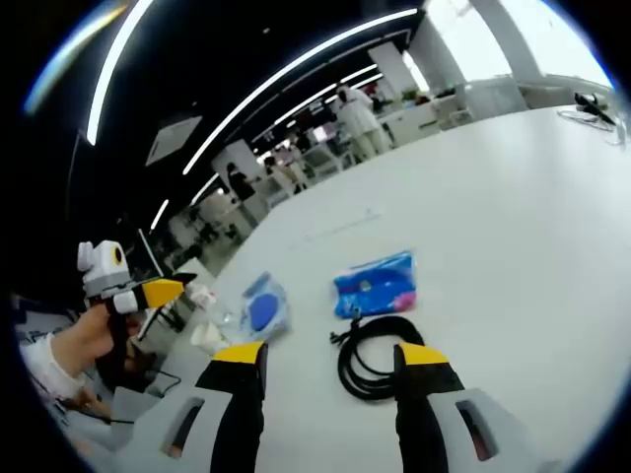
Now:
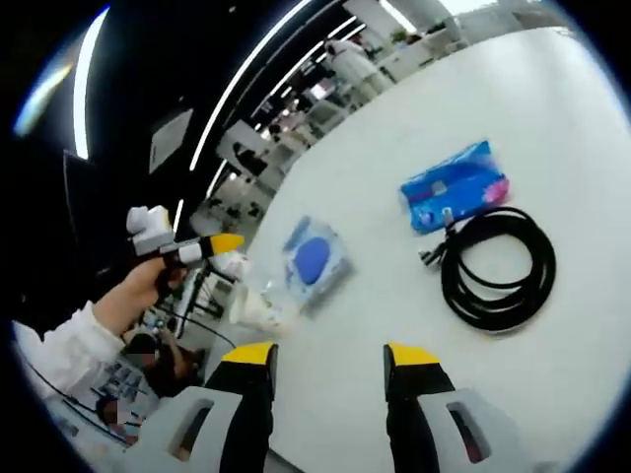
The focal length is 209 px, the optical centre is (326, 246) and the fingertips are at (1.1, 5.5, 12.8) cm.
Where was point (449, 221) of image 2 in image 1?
[356, 317]
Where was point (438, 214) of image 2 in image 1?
[356, 306]
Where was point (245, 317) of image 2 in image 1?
[204, 343]
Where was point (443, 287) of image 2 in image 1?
[338, 363]
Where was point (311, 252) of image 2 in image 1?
[263, 305]
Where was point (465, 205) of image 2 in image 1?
[377, 305]
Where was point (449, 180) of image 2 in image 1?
[374, 281]
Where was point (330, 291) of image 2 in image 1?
[270, 341]
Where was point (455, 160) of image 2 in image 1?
[385, 265]
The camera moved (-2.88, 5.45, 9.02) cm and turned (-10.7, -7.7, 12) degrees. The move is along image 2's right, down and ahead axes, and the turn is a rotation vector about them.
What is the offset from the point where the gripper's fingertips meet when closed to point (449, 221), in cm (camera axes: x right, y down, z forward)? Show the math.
In image 1: (356, 317)
Lens distortion: too large to triangulate
Depth by eye ≈ 17.5 cm
Right of the camera ≈ 11.7 cm
Down from the camera ≈ -2.4 cm
Offset = (right, down, depth) - fingertips = (11.7, -2.4, 17.5) - (1.1, 5.5, 12.8) = (10.6, -7.9, 4.7) cm
Would the fingertips close on that exact spot? no
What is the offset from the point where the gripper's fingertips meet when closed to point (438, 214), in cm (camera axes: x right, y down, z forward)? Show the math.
In image 1: (356, 306)
Lens distortion: too large to triangulate
Depth by eye ≈ 20.8 cm
Right of the camera ≈ 12.4 cm
Down from the camera ≈ -3.6 cm
Offset = (right, down, depth) - fingertips = (12.4, -3.6, 20.8) - (1.1, 5.5, 12.8) = (11.3, -9.1, 8.0) cm
Would the fingertips close on that exact spot? no
